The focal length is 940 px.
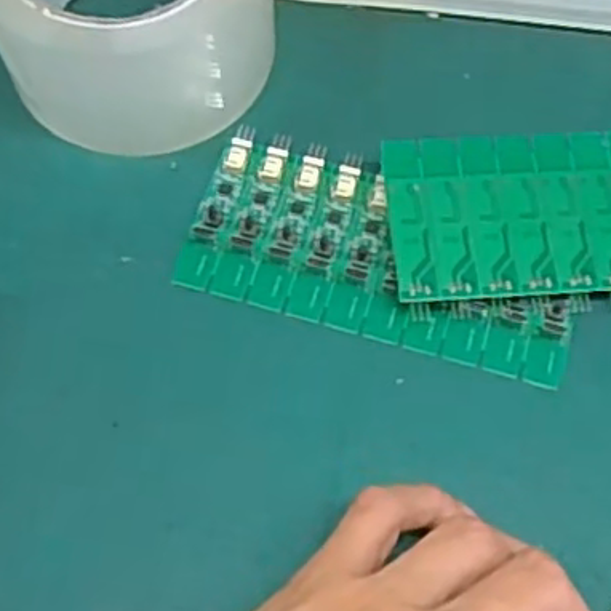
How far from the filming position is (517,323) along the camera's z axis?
0.323m

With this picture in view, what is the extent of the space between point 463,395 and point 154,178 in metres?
0.139

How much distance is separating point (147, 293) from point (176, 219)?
0.032 metres

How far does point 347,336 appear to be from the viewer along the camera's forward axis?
325 mm

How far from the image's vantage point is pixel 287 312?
1.078 ft

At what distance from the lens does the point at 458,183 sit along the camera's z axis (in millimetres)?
334

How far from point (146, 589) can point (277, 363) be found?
84 mm

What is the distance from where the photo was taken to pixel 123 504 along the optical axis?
0.303 meters

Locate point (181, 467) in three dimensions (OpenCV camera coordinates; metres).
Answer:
(-0.041, 0.053, 0.309)

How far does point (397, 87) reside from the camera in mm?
369

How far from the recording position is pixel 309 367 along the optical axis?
0.322 meters

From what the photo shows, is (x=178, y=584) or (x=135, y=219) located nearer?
(x=178, y=584)

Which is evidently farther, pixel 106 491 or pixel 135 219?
pixel 135 219

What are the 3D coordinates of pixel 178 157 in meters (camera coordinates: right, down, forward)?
(-0.048, -0.056, 0.356)

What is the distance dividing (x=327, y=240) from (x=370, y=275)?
0.068 ft

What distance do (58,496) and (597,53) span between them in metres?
0.267

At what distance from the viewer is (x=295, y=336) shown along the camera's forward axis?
326 mm

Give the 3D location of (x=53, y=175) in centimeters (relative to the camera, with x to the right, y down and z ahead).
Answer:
(-9.5, -4.9, 35.4)

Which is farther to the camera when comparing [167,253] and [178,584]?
[167,253]

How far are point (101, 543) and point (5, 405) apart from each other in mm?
54

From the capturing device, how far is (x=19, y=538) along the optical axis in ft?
0.961
